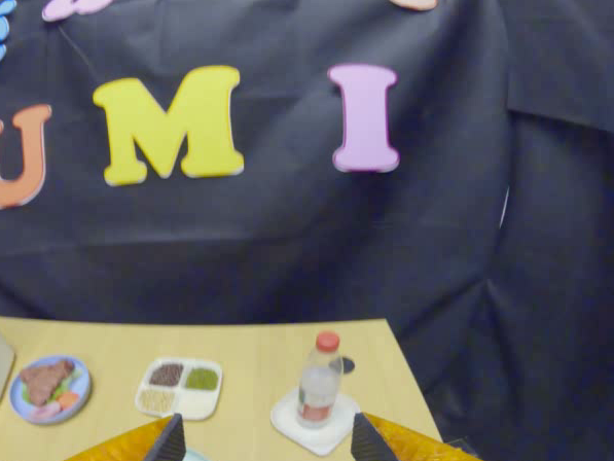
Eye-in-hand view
Is a white divided tray in the frame? (Y/N)
Y
From where the camera stands, is the white square coaster or point (527, 157) closer?
the white square coaster
How far is point (471, 429) from where the picture was taken?
775 mm
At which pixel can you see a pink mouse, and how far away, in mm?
not visible
